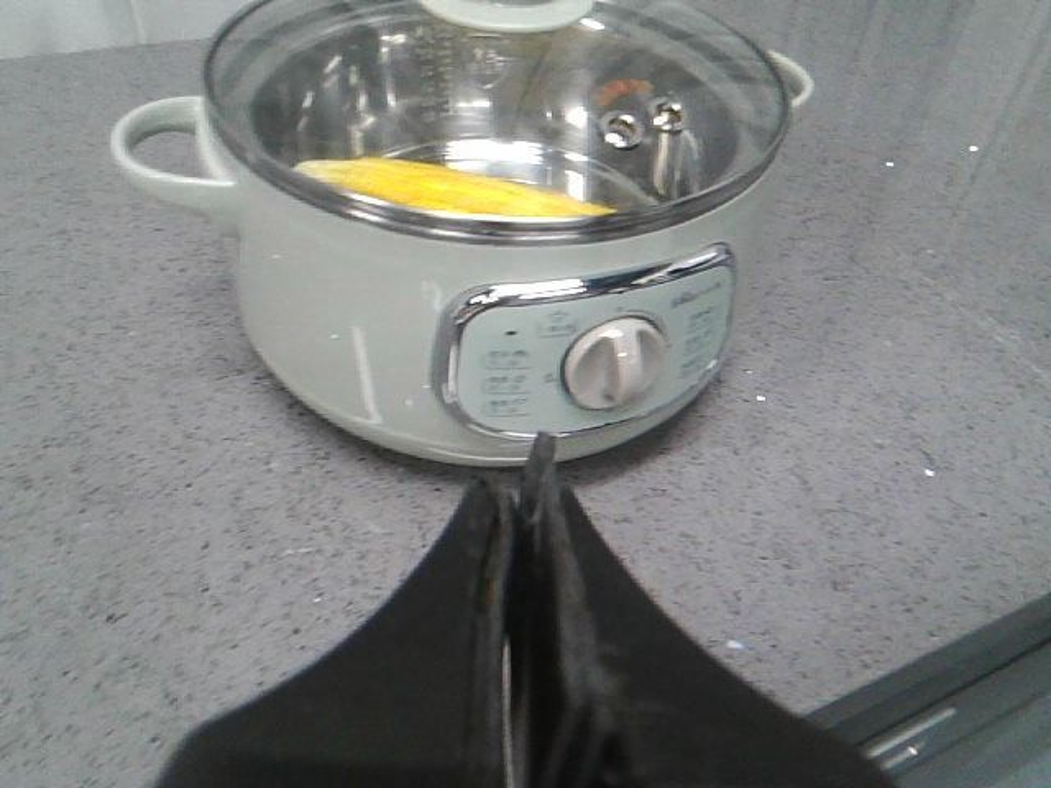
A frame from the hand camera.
Not the length, the width: how wide is the knob at (611, 368)? Reply in plain English. Answer: Roughly 3.8 cm.
Which is at a greater distance from the camera, the lid at (578, 119) or the pot? Reply in plain English. Answer: I think the lid.
how far between the lid at (578, 119) and the corn at (417, 184)
Reply in plain English. Answer: ~12.3 cm
Distance of the pot at (447, 335) relative to the knob at (611, 368)? Reply in plain English. Answer: Looks like 5.8 cm.
What distance separates the corn from the camera? Reply in plain English. Answer: About 35.1 cm.
What is the depth value of the knob at (611, 368)? Reply in plain English. Answer: 28.1 cm, roughly.
